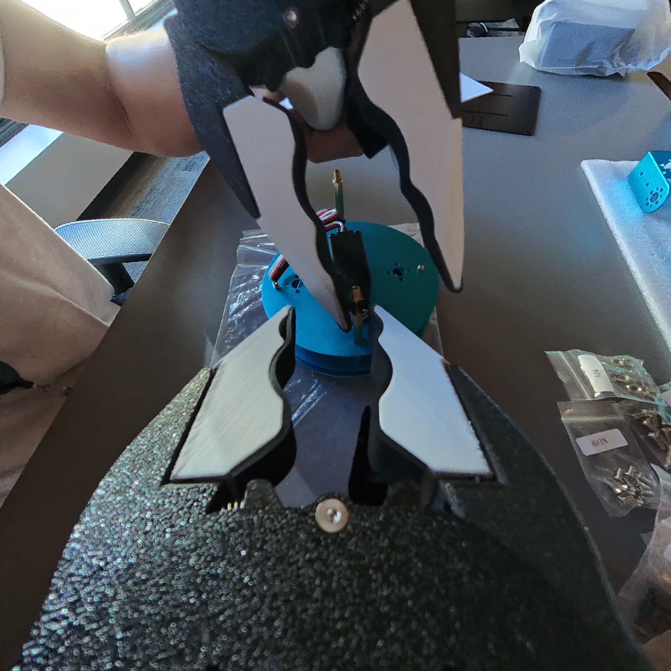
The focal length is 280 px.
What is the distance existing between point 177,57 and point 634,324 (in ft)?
1.048

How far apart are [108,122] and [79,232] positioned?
0.299 m

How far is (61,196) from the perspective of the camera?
4.461 feet

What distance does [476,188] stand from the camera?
0.984 feet

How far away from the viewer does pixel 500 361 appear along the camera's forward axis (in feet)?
0.671

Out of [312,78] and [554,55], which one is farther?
[554,55]

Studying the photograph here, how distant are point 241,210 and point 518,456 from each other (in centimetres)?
32.2

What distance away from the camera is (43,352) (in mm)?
274

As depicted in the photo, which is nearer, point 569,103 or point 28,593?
point 28,593

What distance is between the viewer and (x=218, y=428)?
7.2 centimetres

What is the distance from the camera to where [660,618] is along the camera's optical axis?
13.2 cm

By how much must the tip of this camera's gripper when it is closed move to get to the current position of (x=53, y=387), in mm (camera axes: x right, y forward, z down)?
(-279, 127, 66)

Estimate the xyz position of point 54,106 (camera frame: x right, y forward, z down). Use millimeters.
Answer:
(-251, 251, -205)

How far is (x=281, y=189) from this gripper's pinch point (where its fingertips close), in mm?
62

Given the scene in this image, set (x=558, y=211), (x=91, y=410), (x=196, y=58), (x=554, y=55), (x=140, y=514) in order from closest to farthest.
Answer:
(x=140, y=514)
(x=196, y=58)
(x=91, y=410)
(x=558, y=211)
(x=554, y=55)

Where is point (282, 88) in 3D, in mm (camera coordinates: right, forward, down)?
(-24, 127, -111)

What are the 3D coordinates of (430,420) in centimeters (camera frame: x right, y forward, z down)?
(2.5, 7.4, 2.2)

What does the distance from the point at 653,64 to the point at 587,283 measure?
393 millimetres

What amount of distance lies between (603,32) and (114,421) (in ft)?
2.311

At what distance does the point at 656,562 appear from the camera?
139 mm

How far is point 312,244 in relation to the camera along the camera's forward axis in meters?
0.121

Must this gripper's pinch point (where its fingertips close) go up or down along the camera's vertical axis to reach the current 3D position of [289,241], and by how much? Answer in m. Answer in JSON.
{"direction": "up", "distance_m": 0.026}

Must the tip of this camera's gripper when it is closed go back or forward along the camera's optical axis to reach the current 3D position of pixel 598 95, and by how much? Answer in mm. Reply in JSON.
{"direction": "forward", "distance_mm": 227}

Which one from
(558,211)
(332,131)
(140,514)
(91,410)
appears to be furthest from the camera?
(558,211)

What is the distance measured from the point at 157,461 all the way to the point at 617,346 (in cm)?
28.3

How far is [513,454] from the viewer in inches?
2.59

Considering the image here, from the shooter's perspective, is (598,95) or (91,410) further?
(598,95)
